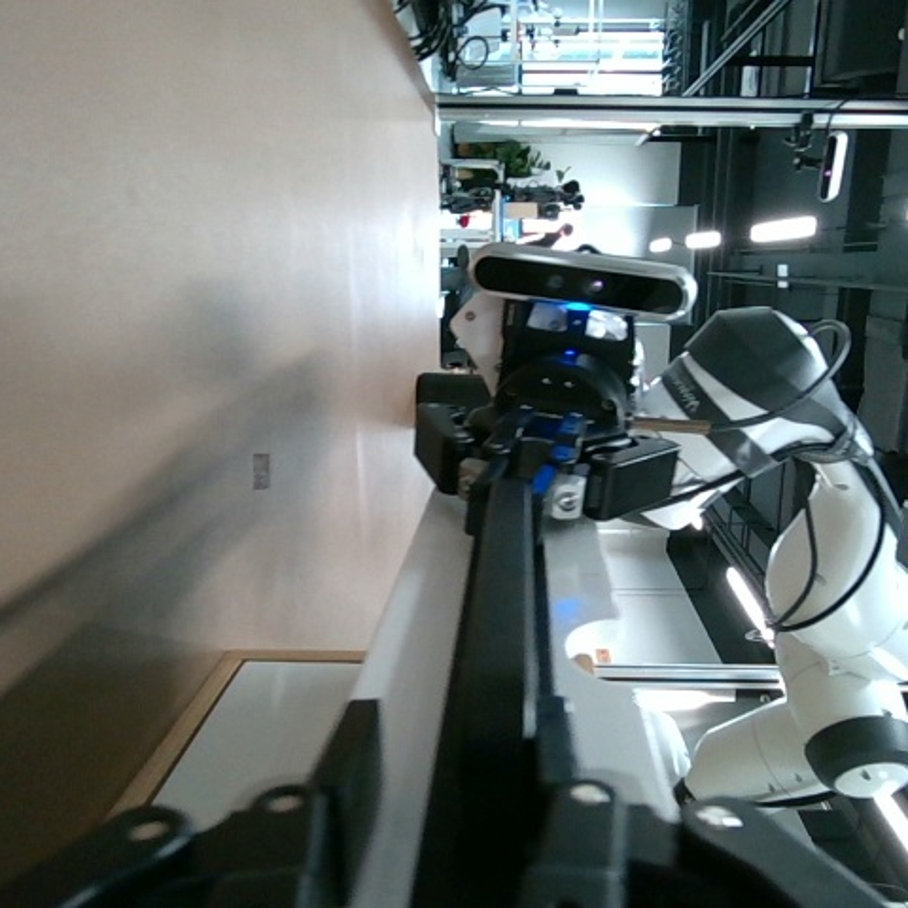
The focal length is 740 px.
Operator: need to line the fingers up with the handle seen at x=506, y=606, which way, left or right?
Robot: Right.
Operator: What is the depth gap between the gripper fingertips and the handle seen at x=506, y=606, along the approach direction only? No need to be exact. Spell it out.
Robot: One centimetre.
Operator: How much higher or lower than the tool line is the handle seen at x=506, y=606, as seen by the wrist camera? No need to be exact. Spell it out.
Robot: Up: three centimetres.
